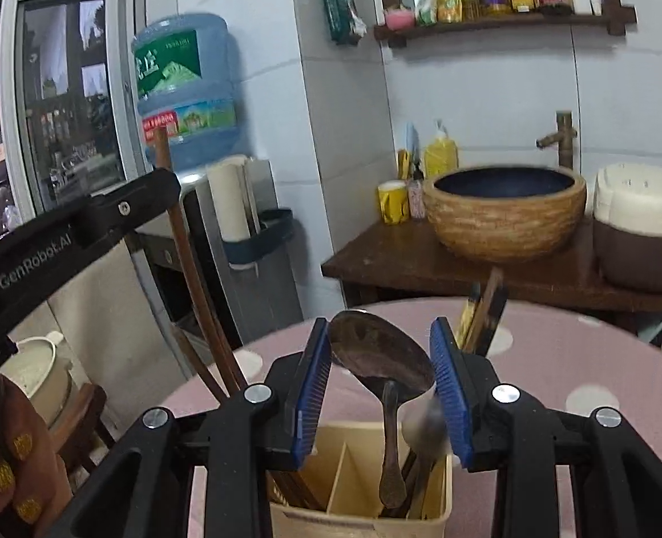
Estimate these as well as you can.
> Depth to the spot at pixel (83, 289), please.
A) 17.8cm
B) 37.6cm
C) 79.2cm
C) 79.2cm
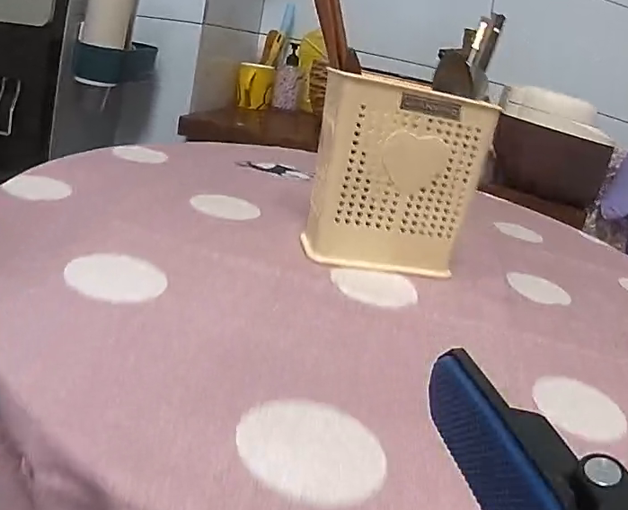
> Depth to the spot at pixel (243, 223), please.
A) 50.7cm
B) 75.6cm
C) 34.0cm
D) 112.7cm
A) 50.7cm
